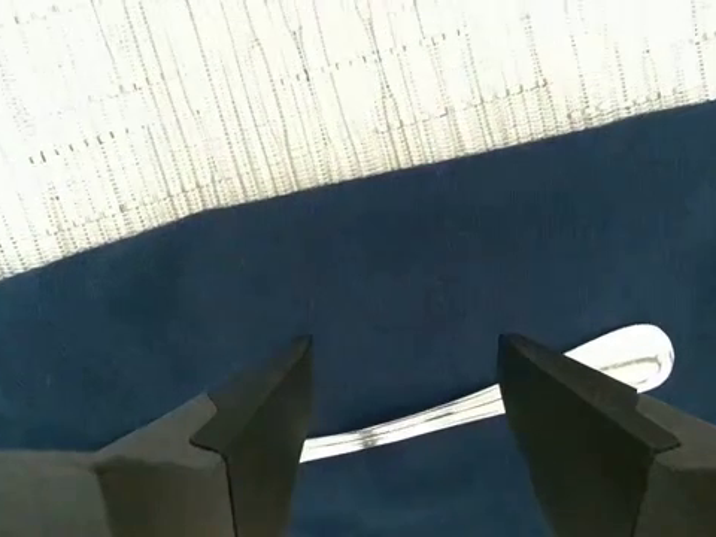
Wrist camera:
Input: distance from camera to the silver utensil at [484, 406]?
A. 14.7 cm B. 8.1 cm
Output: A
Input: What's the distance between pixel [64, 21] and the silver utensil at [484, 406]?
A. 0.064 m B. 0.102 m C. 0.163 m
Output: C
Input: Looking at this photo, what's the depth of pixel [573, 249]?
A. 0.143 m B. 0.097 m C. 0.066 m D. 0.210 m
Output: A
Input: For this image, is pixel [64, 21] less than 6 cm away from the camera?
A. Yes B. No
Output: B
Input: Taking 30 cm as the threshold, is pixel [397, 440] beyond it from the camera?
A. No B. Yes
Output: A
